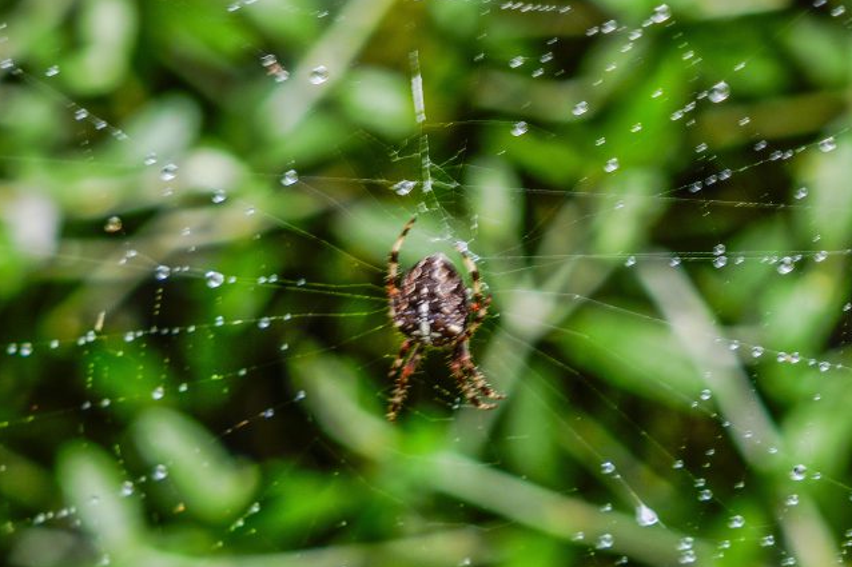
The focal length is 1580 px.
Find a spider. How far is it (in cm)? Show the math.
Location: (436, 323)
Opposite edges: (414, 218), (476, 407)
Apparent span = sqrt((476 - 414)^2 + (407 - 218)^2) = 199 px
Actual span ≈ 2.9 cm
Depth = focal length * actual span / apparent span = 1580 * 2.9 / 199 = 23.0 cm
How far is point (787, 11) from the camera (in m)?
0.201
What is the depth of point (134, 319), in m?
0.207
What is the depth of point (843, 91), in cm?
19.8
